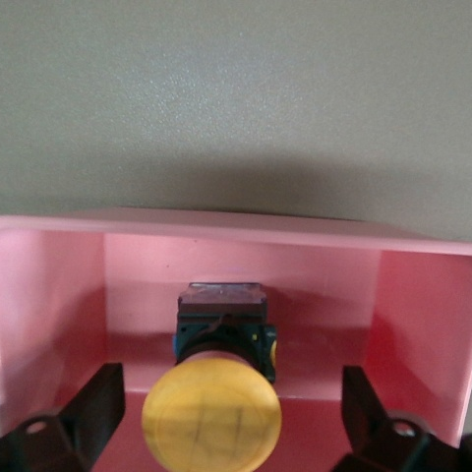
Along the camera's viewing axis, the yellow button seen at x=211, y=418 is 10.3cm out.
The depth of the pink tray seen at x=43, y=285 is 12.6cm.
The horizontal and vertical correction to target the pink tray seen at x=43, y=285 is 6.2cm left and 4.8cm up.
